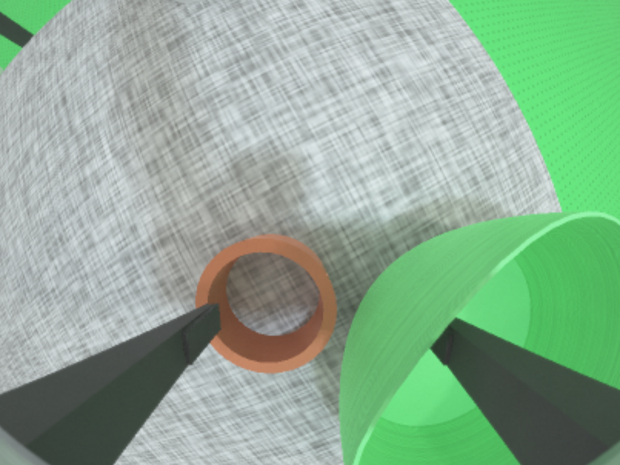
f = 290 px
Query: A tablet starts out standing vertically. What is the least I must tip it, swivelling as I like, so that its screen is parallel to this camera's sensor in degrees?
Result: 87
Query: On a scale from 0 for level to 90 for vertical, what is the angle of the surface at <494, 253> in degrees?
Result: 90
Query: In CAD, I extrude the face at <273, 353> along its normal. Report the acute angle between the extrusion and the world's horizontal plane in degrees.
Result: 0
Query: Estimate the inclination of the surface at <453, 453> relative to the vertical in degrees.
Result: 10
